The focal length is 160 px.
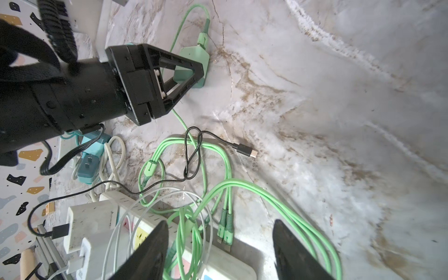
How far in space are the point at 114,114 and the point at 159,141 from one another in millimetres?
117

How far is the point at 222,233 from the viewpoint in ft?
0.609

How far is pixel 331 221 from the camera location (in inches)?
5.47

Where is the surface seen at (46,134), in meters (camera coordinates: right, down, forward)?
(-0.143, -0.003, 0.129)

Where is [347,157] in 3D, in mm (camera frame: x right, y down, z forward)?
(111, 15, 136)

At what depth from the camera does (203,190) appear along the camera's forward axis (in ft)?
0.690

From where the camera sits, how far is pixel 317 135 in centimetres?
15.0

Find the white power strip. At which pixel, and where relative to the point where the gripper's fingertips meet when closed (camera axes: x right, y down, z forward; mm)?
(225,267), offset (5, 72, 66)

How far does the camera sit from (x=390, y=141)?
0.405ft

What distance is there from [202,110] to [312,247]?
18.7cm

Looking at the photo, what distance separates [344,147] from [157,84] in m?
0.180

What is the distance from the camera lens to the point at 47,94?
11.9cm

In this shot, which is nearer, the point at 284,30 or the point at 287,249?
the point at 287,249

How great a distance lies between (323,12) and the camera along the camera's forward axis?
155 millimetres

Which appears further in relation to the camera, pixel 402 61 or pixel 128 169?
pixel 128 169

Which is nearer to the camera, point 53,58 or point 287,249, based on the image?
point 287,249

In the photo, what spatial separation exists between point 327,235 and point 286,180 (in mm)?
54

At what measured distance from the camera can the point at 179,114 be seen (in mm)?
249
